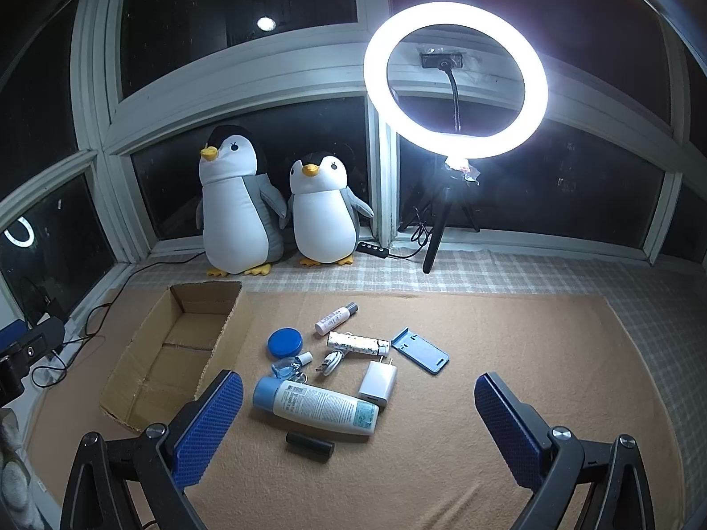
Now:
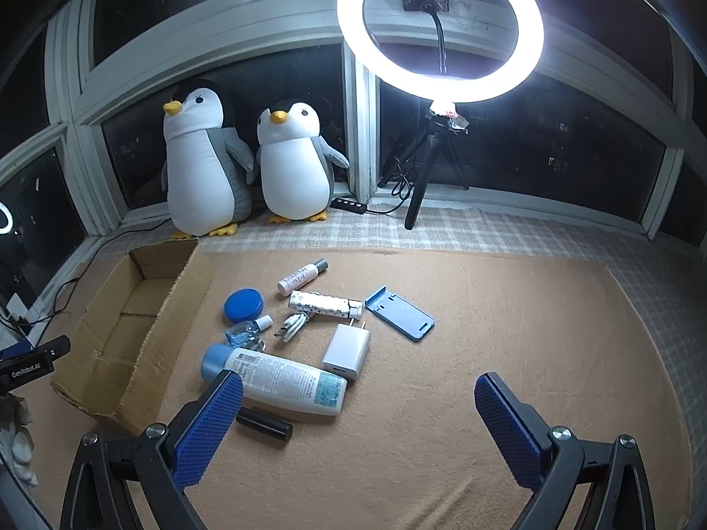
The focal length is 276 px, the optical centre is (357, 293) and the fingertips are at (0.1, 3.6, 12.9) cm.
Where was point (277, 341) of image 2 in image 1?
[318, 375]
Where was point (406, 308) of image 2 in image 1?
[425, 347]
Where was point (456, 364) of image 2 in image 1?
[466, 393]
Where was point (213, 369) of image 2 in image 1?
[264, 398]
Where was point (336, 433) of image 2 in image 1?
[369, 450]
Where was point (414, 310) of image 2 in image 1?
[432, 348]
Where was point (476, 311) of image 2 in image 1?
[484, 348]
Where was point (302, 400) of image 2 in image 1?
[343, 423]
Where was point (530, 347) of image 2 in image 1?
[529, 377]
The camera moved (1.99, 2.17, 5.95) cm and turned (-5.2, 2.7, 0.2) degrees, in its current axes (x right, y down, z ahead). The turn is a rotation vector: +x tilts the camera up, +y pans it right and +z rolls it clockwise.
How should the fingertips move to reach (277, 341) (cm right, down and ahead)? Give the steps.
In image 1: (318, 375)
Lens distortion: small
Corrected for the turn = (318, 375) rotated by (5.2, -2.7, -0.2) degrees = (306, 349)
Parallax in x = 306 − 277 = 29 px
Pixels from centre = 306 − 357 = -51 px
Depth = (focal length × move right − pixels from centre × move ahead) ÷ parallax = (276 × 1.99 − (-51) × 5.95) ÷ 29 = (549.24 − (-303.45)) ÷ 29 = 852.69 ÷ 29 = 29.4 cm
Right of the camera ≈ -8.9 cm
Down from the camera ≈ 5.4 cm
From the fingertips = (right, down, depth) − fingertips = (-8.9, 5.4, 29.4) − (0.1, 3.6, 12.9) = (-9.0, 1.8, 16.5) cm
Is that point where the fingertips would close? no
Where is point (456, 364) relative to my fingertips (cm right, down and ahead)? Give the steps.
In image 1: (466, 393)
Lens distortion: too large to triangulate
Depth ≈ 26.2 cm
Right of the camera ≈ 10.1 cm
Down from the camera ≈ 7.3 cm
From the fingertips = (right, down, depth) − fingertips = (10.1, 7.3, 26.2) − (0.1, 3.6, 12.9) = (10.0, 3.7, 13.3) cm
Is that point where the fingertips would close? no
